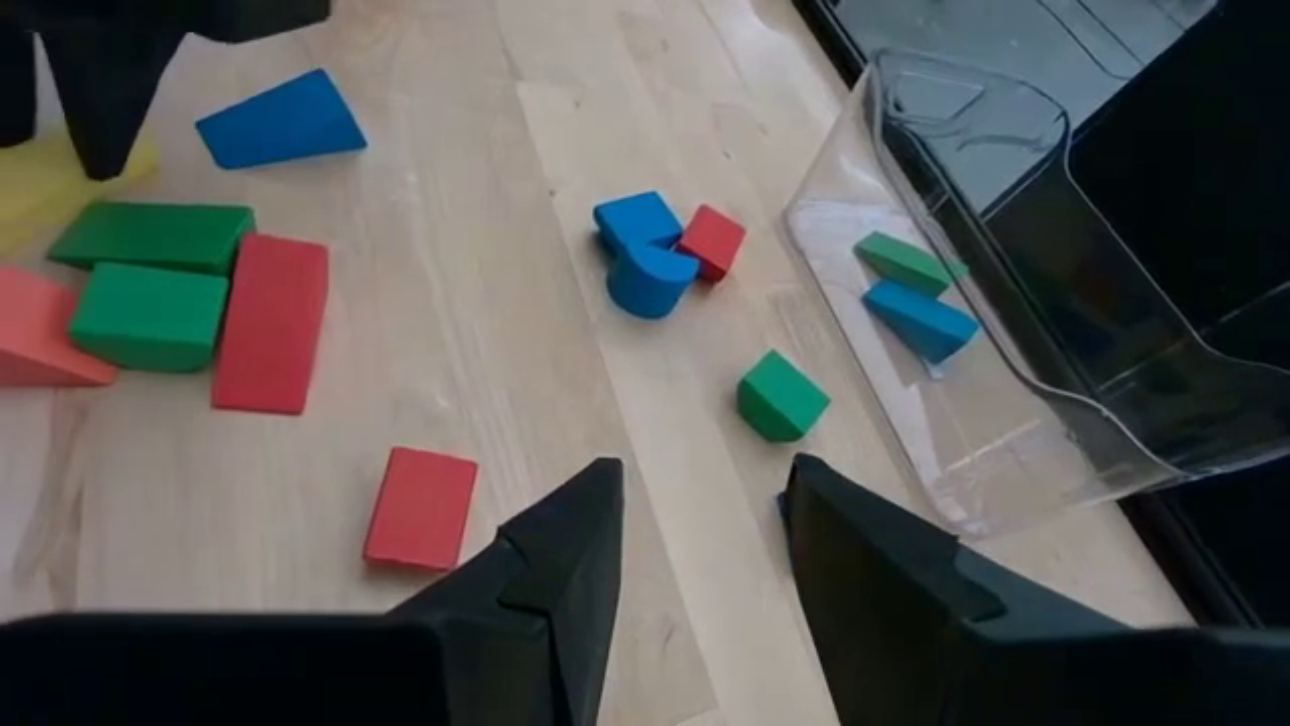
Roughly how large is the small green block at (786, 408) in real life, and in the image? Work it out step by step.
Actual size: about 3.9 cm
Endpoints: (749, 371), (809, 431)
Apparent size = sqrt((809 - 749)^2 + (431 - 371)^2) = 85 px
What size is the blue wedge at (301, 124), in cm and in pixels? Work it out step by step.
Actual size: about 6.2 cm
Endpoints: (215, 163), (348, 104)
Apparent size = sqrt((348 - 215)^2 + (163 - 104)^2) = 145 px
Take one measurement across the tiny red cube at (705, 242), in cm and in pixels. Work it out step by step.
Actual size: about 3.2 cm
Endpoints: (684, 228), (734, 261)
Apparent size = sqrt((734 - 684)^2 + (261 - 228)^2) = 60 px
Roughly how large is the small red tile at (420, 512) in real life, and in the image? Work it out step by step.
Actual size: about 4.0 cm
Endpoints: (408, 568), (434, 452)
Apparent size = sqrt((434 - 408)^2 + (568 - 452)^2) = 119 px
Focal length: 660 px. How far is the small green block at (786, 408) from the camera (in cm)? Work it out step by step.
Distance = focal length * actual size / apparent size = 660 * 3.9 / 85 = 30.3 cm
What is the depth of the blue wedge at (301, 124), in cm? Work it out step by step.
Distance = focal length * actual size / apparent size = 660 * 6.2 / 145 = 28.2 cm
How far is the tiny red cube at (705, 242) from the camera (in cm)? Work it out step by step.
Distance = focal length * actual size / apparent size = 660 * 3.2 / 60 = 35.2 cm
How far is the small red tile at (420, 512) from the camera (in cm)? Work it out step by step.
Distance = focal length * actual size / apparent size = 660 * 4.0 / 119 = 22.2 cm
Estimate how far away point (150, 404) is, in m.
0.22
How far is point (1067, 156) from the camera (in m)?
0.41
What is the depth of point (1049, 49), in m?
3.39
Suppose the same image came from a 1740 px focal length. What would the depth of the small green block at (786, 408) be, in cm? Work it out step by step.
Distance = focal length * actual size / apparent size = 1740 * 3.9 / 85 = 79.8 cm
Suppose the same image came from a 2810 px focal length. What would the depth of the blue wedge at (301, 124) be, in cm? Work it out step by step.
Distance = focal length * actual size / apparent size = 2810 * 6.2 / 145 = 120.2 cm
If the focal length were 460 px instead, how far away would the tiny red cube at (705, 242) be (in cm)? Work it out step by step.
Distance = focal length * actual size / apparent size = 460 * 3.2 / 60 = 24.5 cm
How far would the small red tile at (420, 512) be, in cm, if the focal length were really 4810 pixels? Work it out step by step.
Distance = focal length * actual size / apparent size = 4810 * 4.0 / 119 = 161.7 cm
